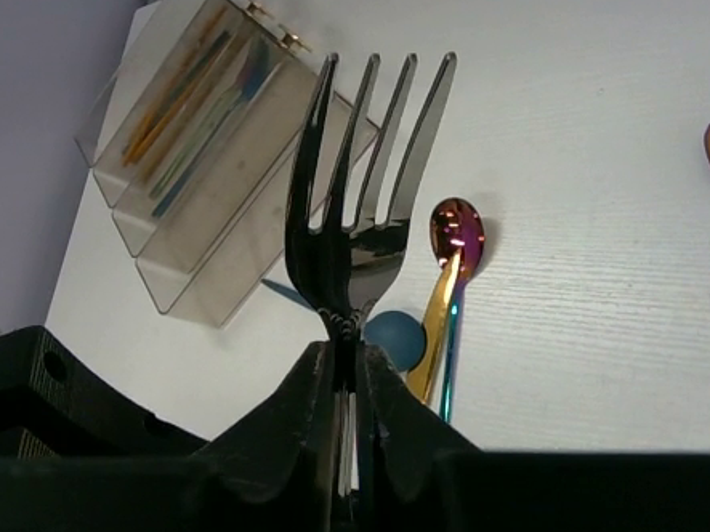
- If the next step is grabbing the pink spoon at (457, 236), which way, left or right in the camera image, should the gripper head? Answer in JSON.
- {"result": "right"}
- Looking from the bottom of the picture upward, is the blue spoon at (395, 335) seen earlier than the pink spoon at (457, 236)? Answer in JSON.
- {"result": "yes"}
- Reading the photo row by row from the bottom, which of the blue spoon at (395, 335) or the pink spoon at (457, 236) would you reach first? Answer in JSON.
- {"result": "the blue spoon"}
